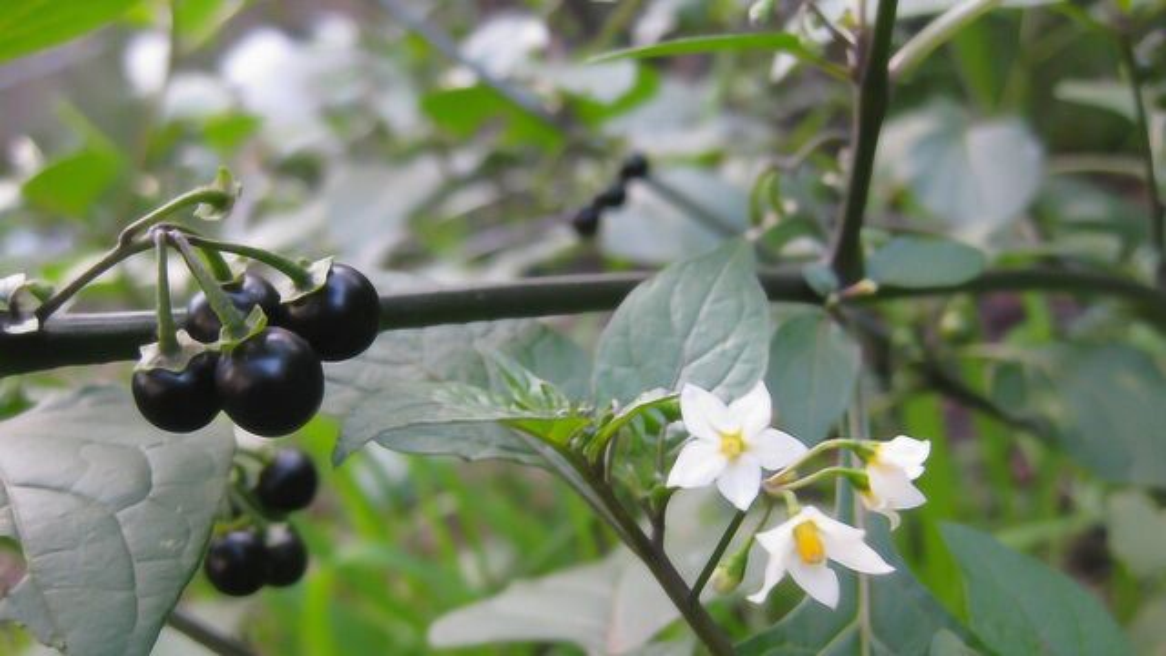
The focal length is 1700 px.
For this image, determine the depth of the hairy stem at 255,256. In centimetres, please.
Roughly 12.0 centimetres.
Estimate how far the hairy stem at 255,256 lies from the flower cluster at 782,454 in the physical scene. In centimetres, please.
Roughly 4.0 centimetres.
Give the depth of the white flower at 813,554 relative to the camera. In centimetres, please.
Roughly 12.1 centimetres.
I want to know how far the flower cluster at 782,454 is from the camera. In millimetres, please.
Roughly 122 millimetres.
